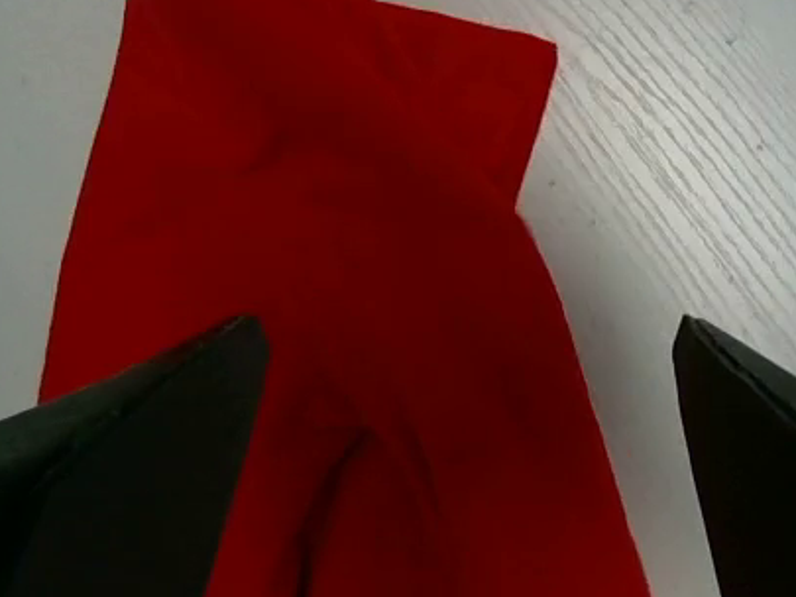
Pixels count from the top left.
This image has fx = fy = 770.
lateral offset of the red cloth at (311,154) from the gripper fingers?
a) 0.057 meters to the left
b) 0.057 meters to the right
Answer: a
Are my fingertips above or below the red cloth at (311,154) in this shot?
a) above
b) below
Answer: b
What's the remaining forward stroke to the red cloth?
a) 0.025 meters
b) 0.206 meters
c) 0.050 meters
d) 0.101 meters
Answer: d
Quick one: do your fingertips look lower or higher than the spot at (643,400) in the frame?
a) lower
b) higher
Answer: b
